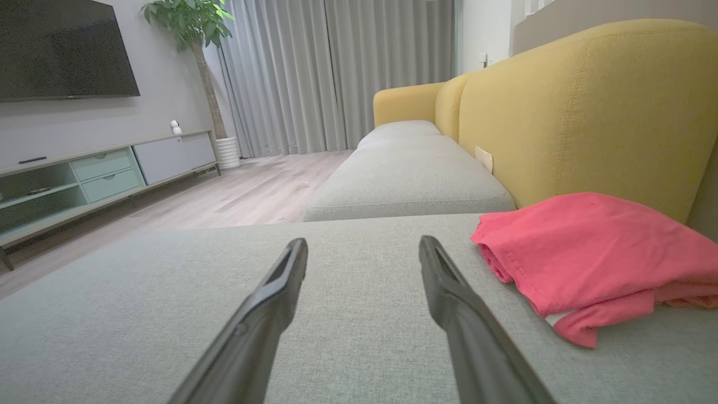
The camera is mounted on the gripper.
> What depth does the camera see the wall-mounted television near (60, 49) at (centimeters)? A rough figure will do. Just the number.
183
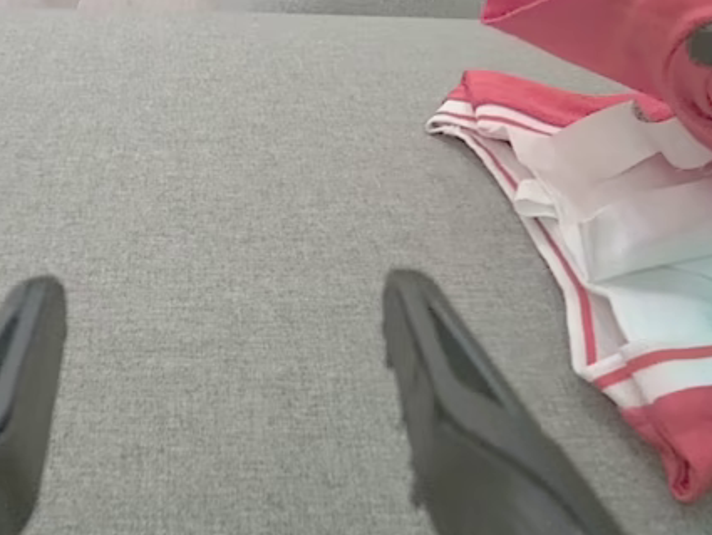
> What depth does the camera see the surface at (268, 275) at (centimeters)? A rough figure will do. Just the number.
27
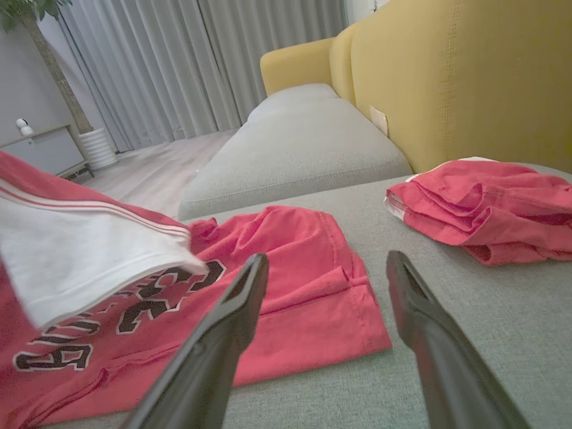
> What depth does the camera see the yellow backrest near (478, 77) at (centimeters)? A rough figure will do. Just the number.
46
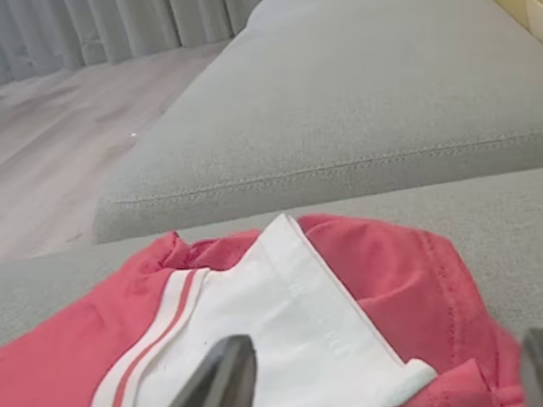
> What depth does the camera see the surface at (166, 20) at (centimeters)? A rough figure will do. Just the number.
391
